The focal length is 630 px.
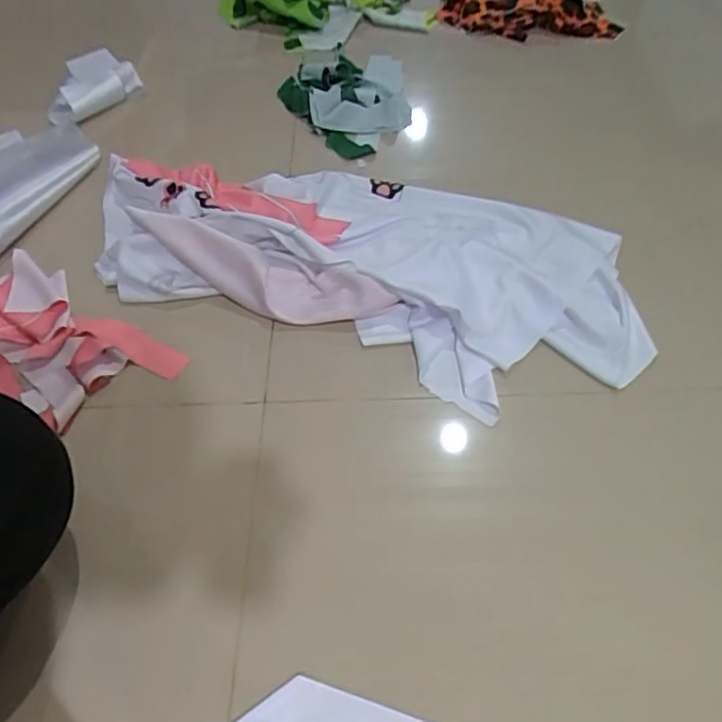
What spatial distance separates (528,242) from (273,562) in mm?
380

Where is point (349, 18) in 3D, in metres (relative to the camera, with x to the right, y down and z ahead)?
(-0.016, -0.490, 0.903)

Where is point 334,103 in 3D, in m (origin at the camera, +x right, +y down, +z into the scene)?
(-0.033, -0.324, 0.794)

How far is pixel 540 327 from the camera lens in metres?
0.572

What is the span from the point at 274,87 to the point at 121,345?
46.1 centimetres

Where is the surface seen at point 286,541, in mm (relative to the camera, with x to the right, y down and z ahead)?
(-57, 138, 482)

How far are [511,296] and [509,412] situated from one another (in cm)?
12.0

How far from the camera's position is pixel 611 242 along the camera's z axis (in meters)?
0.626

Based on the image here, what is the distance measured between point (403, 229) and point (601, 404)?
255 millimetres

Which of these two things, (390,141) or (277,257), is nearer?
(277,257)

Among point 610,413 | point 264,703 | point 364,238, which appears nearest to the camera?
point 264,703

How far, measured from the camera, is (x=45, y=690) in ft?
1.385

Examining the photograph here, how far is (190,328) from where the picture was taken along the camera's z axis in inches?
24.15

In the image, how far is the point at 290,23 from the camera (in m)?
0.886

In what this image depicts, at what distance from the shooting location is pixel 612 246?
624 millimetres

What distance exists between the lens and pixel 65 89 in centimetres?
82.0

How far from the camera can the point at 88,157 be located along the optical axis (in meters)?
0.740

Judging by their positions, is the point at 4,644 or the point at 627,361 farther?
the point at 627,361

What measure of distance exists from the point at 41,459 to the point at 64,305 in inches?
8.47

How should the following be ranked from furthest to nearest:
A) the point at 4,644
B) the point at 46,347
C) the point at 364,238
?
the point at 364,238
the point at 46,347
the point at 4,644

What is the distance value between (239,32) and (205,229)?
17.34 inches

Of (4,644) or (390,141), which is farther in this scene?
(390,141)

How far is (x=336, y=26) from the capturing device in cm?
97.3
